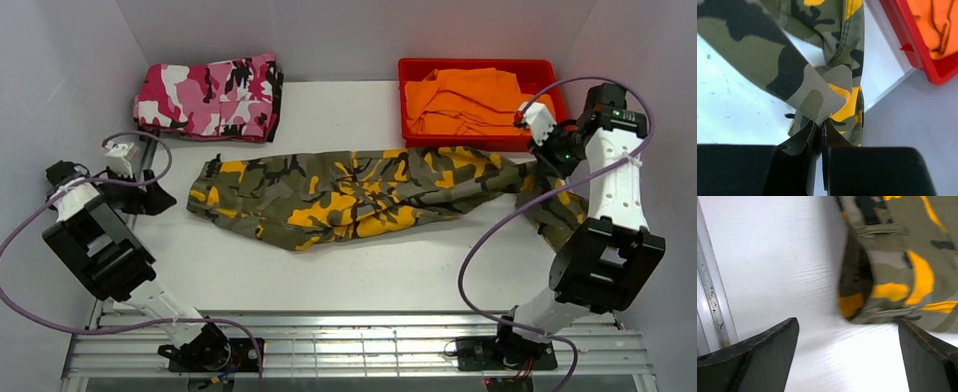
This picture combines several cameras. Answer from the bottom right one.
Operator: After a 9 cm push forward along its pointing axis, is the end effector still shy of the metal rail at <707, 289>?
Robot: no
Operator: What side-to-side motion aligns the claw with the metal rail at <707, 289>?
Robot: left: 132 mm
